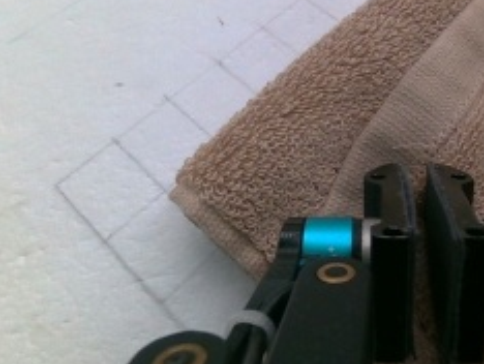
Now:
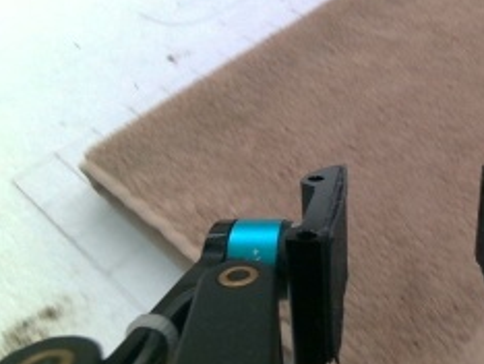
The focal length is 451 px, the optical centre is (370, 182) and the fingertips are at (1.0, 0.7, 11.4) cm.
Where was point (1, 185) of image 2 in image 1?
[40, 191]
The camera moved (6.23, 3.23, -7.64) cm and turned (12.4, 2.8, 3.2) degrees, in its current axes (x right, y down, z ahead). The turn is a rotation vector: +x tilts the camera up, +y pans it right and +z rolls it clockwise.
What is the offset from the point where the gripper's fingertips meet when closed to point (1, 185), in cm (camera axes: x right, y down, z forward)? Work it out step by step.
In image 1: (40, 191)
Lens distortion: small
Corrected for the turn = (40, 191) rotated by (-12.4, -2.8, -3.2) degrees = (-3, 314)
Parallax in y = 314 − 185 = 129 px
Pixels from centre = 314 − 182 = 132 px
Depth = (focal length × move down − pixels from centre × move ahead) ÷ parallax = (451 × 3.23 − 132 × (-7.64)) ÷ 129 = (1456.73 − (-1008.48)) ÷ 129 = 2465.21 ÷ 129 = 19.1 cm
Right of the camera ≈ -15.9 cm
Down from the camera ≈ 0.1 cm
From the fingertips = (right, down, depth) − fingertips = (-15.9, 0.1, 19.1) − (1.0, 0.7, 11.4) = (-16.9, -0.6, 7.7) cm
Between the fingers? no
